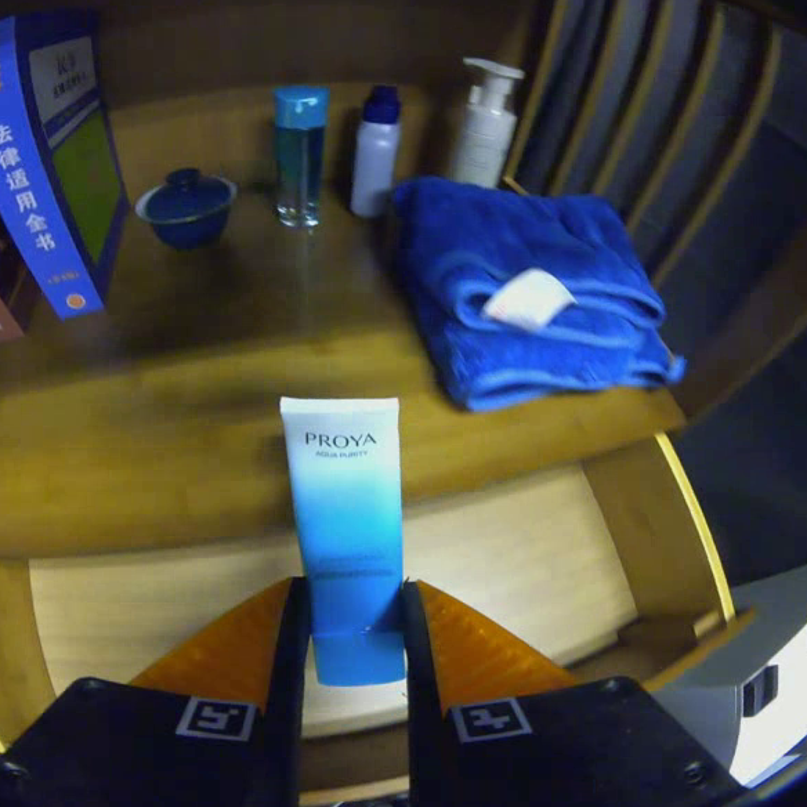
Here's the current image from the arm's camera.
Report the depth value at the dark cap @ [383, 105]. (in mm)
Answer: Depth: 256 millimeters.
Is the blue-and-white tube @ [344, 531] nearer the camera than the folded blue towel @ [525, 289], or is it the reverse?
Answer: The nearer one is the blue-and-white tube.
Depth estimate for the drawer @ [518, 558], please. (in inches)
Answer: Approximately 13 inches.
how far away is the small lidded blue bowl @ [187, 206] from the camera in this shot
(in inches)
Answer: Roughly 11 inches.
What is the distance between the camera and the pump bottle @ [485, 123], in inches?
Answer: 11 inches, roughly.
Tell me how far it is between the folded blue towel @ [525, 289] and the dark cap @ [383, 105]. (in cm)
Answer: Estimated: 20 centimeters.
